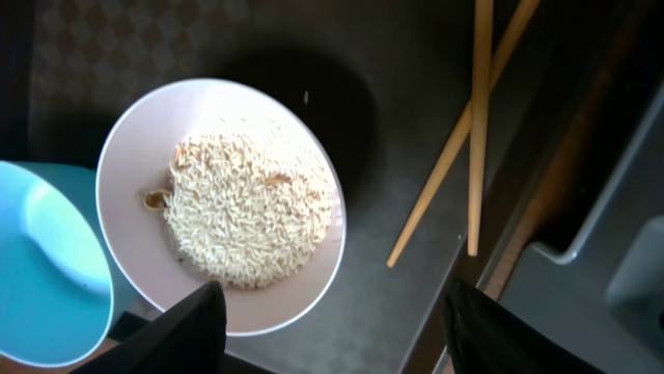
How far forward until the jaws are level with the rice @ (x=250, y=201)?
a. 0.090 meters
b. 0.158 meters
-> a. 0.090 meters
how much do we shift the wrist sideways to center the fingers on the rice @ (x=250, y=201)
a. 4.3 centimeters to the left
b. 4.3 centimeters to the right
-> a. 4.3 centimeters to the left
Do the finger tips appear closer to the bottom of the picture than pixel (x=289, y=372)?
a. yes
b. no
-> b. no
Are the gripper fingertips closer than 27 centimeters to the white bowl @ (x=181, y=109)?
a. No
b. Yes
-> b. Yes
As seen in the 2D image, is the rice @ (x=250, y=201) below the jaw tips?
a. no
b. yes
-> a. no
